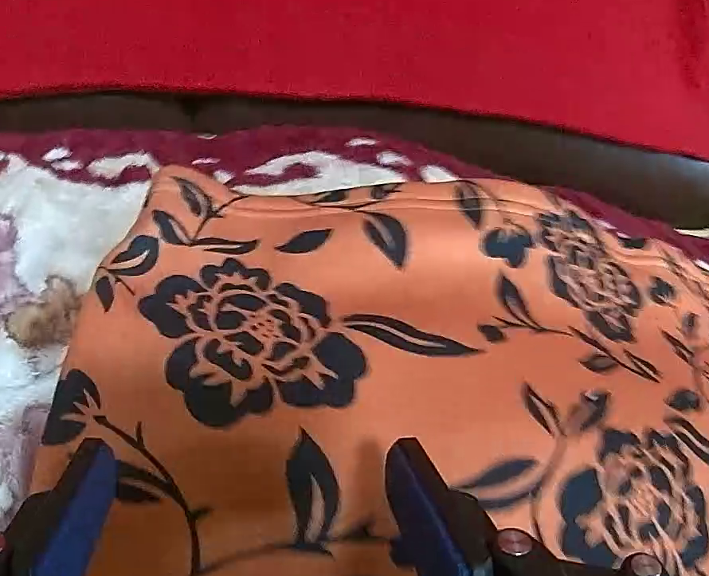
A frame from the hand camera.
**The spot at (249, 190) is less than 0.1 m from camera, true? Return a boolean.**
false

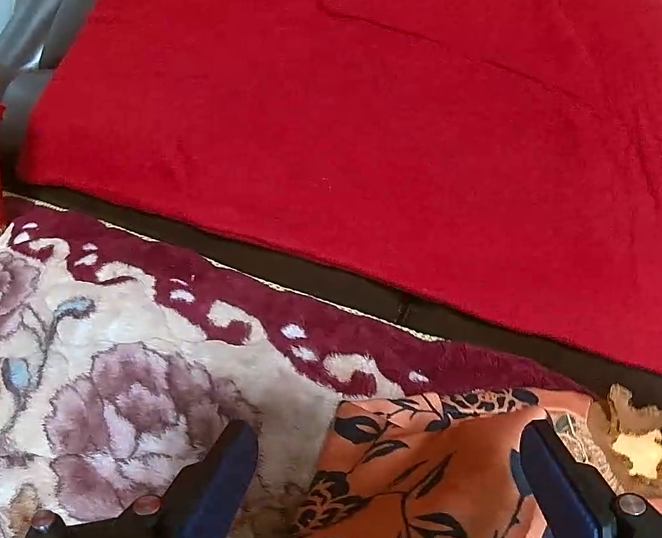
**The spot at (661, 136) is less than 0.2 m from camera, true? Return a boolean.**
false

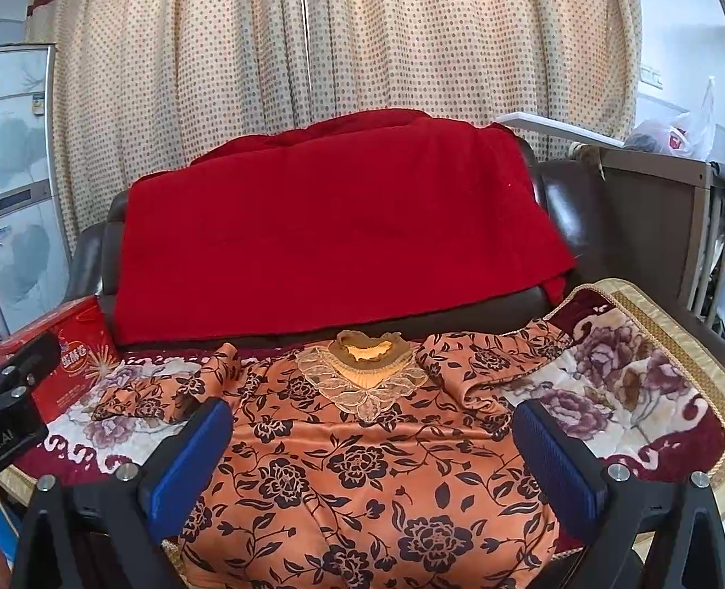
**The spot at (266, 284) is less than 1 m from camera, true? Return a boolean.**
true

